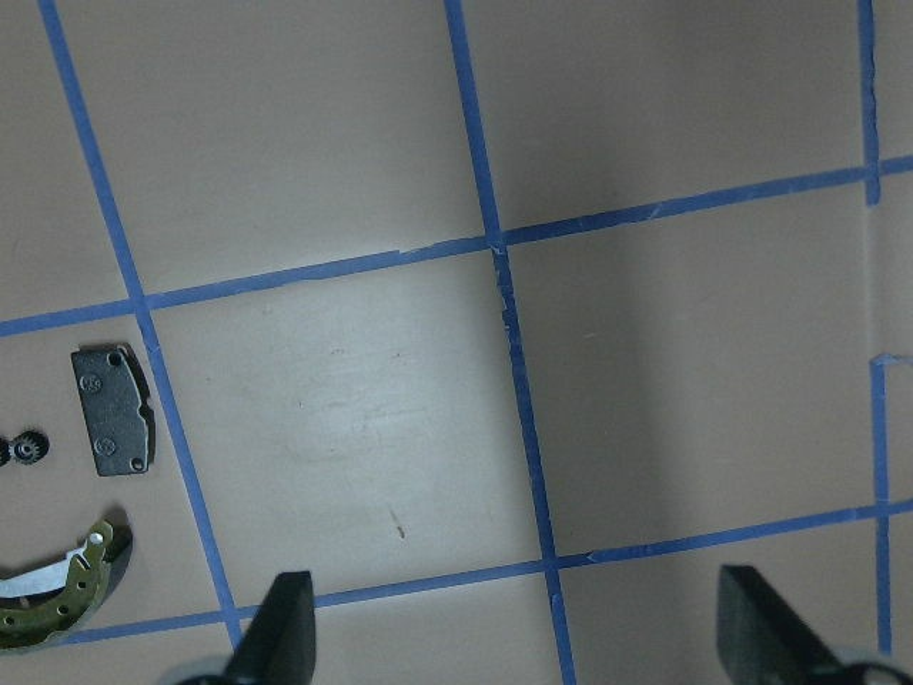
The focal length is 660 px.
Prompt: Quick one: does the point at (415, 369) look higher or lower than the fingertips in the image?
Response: higher

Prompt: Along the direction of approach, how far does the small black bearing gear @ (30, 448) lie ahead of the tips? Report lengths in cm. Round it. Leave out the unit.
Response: 29

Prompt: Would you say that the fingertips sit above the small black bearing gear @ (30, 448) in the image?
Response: no

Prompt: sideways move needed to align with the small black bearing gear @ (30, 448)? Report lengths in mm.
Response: 312 to the left

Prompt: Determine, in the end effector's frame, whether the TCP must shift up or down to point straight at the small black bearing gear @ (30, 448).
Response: down

